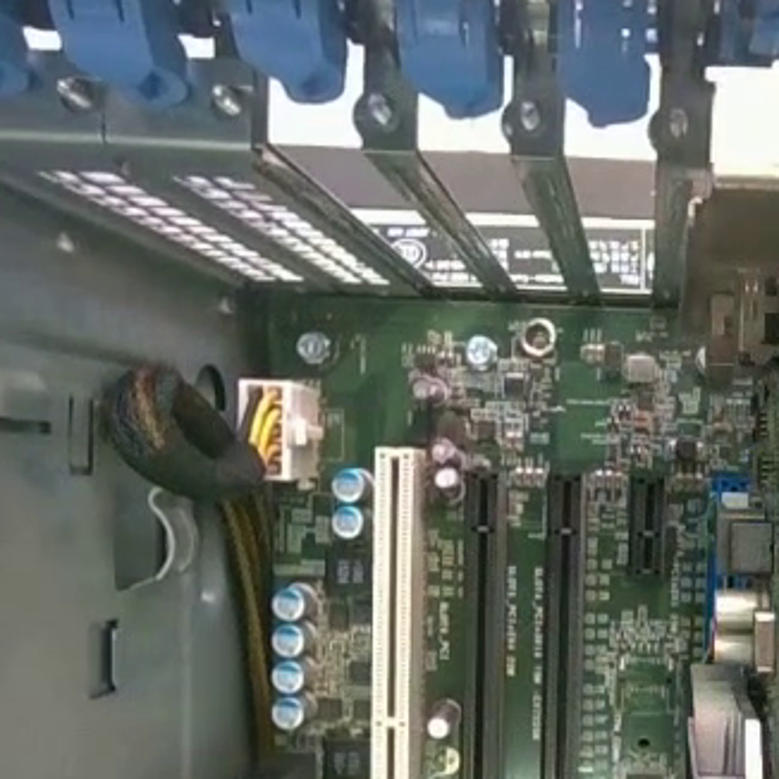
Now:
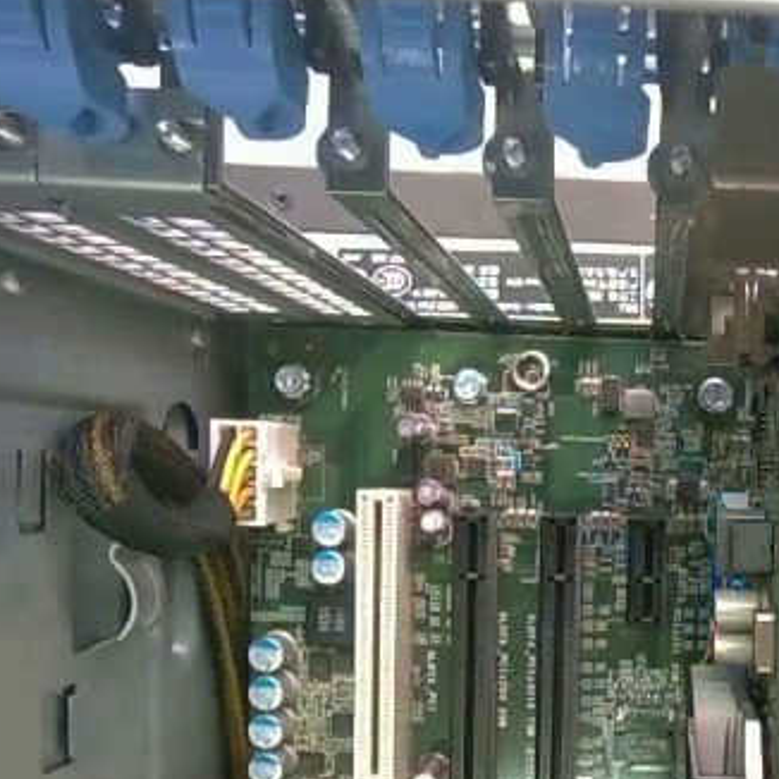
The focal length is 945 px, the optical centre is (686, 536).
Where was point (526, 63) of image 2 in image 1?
[541, 36]
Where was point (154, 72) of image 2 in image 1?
[209, 44]
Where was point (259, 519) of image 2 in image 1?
[284, 474]
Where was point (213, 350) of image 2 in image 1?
[239, 317]
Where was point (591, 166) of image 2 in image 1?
[598, 127]
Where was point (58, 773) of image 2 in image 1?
[102, 700]
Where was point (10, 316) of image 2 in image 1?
[64, 275]
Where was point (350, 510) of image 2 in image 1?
[368, 468]
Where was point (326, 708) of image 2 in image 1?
[344, 657]
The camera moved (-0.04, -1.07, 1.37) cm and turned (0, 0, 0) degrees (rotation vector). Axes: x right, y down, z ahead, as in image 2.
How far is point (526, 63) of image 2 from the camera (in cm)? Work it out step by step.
Match in image 1: (541, 36)
Lens distortion: small
Without the rotation = (541, 36) rotated by (0, 0, 0) degrees = (541, 36)
Disparity in y = 36 − 63 = -27 px
Pixels from centre = 36 − 536 = -500 px
Depth = (focal length × move down − pixels from centre × move ahead) / disparity = (945 × (-1.07) − (-500) × 1.37) / (-27) = (-1011.15 − (-685)) / (-27) = -326.15 / (-27) = 12.1 cm
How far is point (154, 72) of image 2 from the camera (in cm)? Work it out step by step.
Match in image 1: (209, 44)
Lens distortion: too large to triangulate
Depth ≈ 11.1 cm
